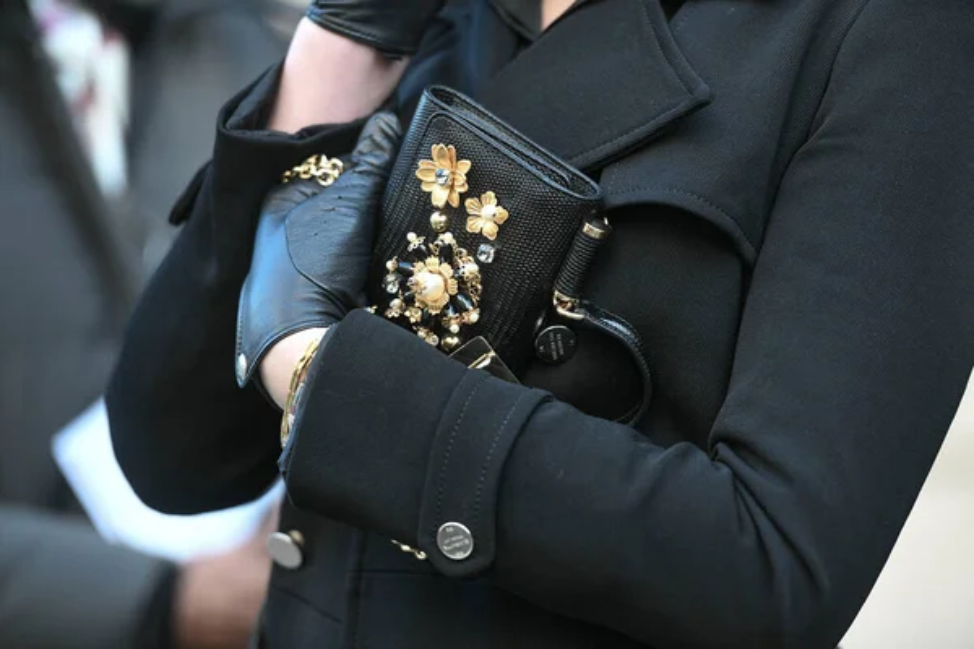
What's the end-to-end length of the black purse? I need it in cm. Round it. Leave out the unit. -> 23
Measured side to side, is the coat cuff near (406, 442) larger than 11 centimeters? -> yes
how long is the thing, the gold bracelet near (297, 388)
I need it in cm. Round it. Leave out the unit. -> 7
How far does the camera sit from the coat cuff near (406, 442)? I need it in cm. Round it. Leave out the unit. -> 88
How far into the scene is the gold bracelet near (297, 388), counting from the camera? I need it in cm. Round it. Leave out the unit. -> 93
